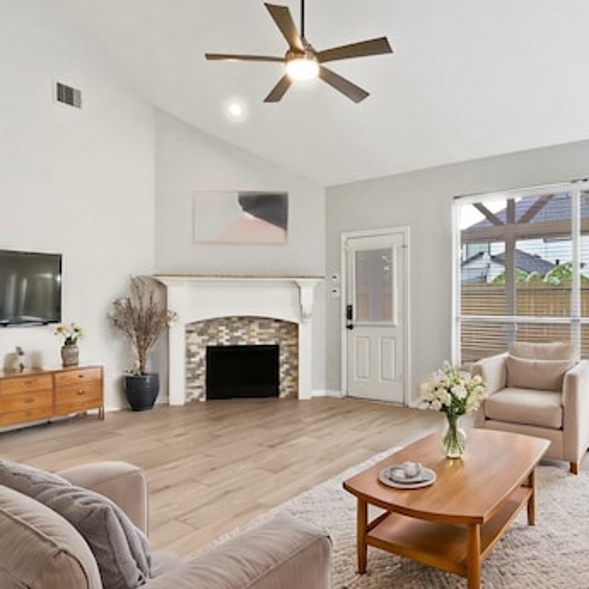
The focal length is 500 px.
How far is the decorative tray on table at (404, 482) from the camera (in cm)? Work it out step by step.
Edges: (377, 477), (436, 477)
Physical size ~ 26.2 cm
Size in pixels = 436 - 377 = 59 px
Distance from the camera = focal length * physical size / size in pixels = 500 * 26.2 / 59 = 222.0 cm
